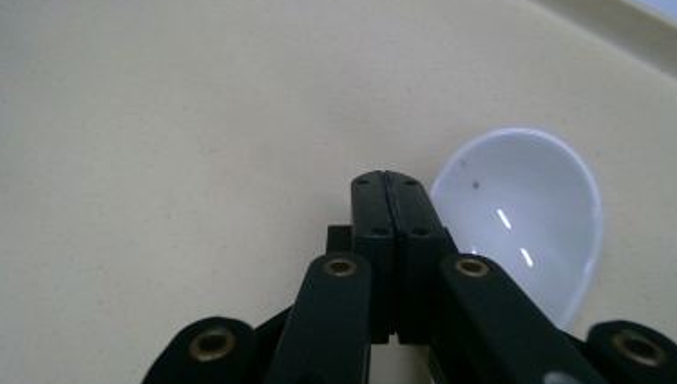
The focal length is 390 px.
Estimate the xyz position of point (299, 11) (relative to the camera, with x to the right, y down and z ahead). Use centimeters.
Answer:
(-1.6, -7.3, 15.8)

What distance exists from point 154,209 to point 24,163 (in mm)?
53

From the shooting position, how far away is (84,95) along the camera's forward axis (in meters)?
0.148

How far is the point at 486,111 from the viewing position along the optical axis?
0.133 metres

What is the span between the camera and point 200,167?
0.434 feet

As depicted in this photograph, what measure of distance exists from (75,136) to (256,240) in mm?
79

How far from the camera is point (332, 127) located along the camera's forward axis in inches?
5.31

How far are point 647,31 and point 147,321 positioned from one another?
0.608 feet

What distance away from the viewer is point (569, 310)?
10.5cm

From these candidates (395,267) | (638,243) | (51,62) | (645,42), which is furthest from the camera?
(51,62)

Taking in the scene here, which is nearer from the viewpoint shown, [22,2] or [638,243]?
[638,243]

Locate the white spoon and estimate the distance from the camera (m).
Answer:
(529, 218), 0.117 m

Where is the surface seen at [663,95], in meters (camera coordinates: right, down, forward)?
(0.110, -0.033, 0.129)

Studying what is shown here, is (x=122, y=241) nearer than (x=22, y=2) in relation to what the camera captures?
Yes

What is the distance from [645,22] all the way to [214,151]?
6.02 inches

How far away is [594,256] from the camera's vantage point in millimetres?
110

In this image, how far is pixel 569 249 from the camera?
11.2 centimetres

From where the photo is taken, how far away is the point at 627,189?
0.118 metres
